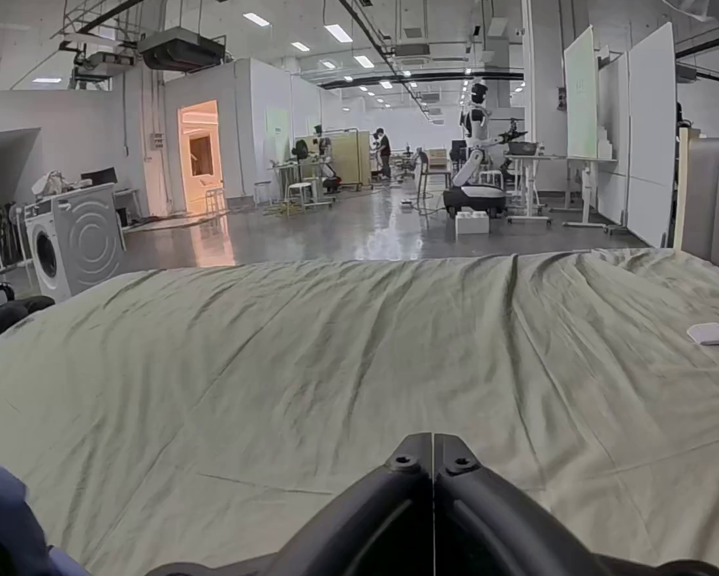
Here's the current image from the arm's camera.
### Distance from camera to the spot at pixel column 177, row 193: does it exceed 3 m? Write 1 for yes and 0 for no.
1

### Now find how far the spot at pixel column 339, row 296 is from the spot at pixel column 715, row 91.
9.96 m.

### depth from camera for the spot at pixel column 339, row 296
0.80 m.

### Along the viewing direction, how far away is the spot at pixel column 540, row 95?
4.73 m.

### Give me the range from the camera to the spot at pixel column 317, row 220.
5.06 m.

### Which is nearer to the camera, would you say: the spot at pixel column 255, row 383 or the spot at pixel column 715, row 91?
The spot at pixel column 255, row 383.

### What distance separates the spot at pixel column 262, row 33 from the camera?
6.66 m.

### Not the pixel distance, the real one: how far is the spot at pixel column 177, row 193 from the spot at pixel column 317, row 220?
3.99 m.

